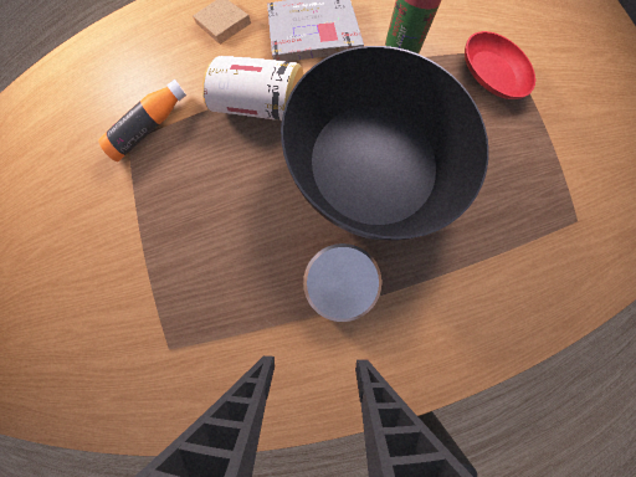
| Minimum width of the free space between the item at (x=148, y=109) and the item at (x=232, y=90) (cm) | 4.7 centimetres |
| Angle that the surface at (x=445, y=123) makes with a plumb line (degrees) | 17 degrees |
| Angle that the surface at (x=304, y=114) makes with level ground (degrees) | 76 degrees |
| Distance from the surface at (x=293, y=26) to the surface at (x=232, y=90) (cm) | 16.0 centimetres |
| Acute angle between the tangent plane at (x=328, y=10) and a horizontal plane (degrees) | 0 degrees |
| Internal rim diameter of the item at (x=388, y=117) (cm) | 20.2 centimetres |
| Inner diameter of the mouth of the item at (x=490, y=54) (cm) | 11.6 centimetres |
